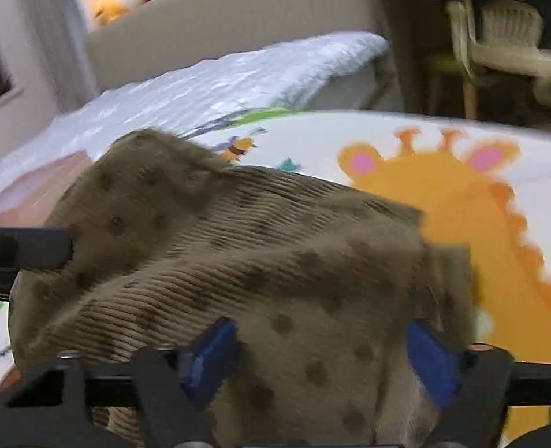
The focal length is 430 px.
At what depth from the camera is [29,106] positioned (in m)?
2.351

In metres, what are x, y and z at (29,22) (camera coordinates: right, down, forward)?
(-1.589, -1.252, 2.205)

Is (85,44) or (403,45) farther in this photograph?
(85,44)

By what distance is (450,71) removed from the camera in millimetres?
1386

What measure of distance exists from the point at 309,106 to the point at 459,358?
31.99 inches

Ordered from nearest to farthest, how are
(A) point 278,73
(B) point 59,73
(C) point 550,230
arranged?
(C) point 550,230, (A) point 278,73, (B) point 59,73

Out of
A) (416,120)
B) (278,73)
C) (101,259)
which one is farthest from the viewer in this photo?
(278,73)

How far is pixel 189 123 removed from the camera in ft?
2.719

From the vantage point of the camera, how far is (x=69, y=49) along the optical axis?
7.901ft

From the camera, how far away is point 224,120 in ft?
2.227

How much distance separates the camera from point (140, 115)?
1.099 m

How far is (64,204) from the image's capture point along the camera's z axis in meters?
0.164

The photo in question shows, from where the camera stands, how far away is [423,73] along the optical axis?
1.510m

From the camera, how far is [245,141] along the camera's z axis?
54.7 centimetres

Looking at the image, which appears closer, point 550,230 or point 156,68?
point 550,230

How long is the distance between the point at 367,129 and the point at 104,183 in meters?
0.350

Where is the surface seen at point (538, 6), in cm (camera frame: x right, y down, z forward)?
(63.0, -54.3, 82.2)

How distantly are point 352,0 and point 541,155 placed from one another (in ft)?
3.568

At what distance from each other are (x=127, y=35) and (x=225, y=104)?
116.7cm

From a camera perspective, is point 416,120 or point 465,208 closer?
point 465,208

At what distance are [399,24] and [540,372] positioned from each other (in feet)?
4.893

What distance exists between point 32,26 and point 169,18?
1376 mm

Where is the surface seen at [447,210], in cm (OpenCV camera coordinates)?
(12.9, -1.0, 30.8)
